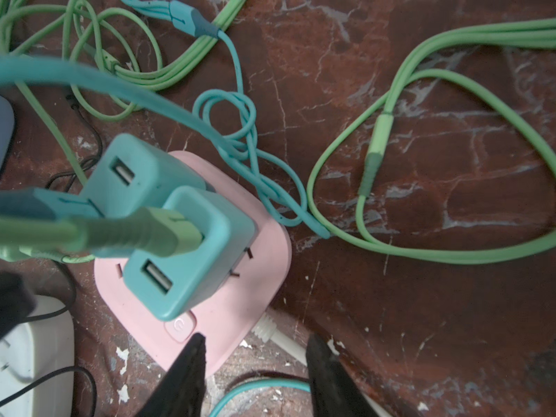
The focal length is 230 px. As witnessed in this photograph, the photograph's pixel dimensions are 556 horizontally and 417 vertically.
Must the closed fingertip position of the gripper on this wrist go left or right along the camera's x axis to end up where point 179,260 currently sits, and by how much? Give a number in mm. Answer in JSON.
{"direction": "left", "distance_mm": 21}

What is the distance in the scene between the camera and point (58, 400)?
142mm

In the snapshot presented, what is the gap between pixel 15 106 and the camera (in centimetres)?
18.5

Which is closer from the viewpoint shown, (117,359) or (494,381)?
(494,381)

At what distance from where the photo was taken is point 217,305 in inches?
4.61

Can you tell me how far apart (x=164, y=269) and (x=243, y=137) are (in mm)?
89

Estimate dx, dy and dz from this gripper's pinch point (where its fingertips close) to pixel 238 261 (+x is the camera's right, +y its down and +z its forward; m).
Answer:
(-0.009, -0.026, 0.022)

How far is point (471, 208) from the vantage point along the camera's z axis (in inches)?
5.31

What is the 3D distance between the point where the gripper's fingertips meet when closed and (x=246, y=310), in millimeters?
23

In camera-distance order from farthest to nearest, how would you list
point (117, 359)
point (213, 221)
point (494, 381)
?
point (117, 359)
point (494, 381)
point (213, 221)

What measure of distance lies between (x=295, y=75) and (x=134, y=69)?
0.400 ft

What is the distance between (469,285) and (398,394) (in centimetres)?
6.5

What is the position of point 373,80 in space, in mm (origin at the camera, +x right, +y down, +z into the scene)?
(55, -71, 147)

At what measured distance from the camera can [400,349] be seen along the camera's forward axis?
13.3 cm

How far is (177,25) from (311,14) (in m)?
0.091

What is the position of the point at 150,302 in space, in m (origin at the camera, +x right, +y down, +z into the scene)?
(-0.043, 0.030, 0.075)

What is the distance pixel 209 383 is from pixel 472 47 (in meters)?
0.238

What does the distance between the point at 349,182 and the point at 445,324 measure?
0.085 meters

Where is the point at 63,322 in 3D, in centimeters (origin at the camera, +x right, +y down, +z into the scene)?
(-15.2, 7.6, 15.0)

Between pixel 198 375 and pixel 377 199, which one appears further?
pixel 377 199

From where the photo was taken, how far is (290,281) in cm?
14.3

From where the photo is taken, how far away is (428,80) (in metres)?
0.143

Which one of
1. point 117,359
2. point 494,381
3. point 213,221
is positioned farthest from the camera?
point 117,359

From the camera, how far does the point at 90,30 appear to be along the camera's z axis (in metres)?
0.158

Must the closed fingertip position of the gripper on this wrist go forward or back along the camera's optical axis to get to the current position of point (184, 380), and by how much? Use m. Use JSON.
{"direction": "back", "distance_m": 0.027}

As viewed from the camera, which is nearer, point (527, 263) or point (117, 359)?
point (527, 263)

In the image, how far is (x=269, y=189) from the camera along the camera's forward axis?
0.369 ft
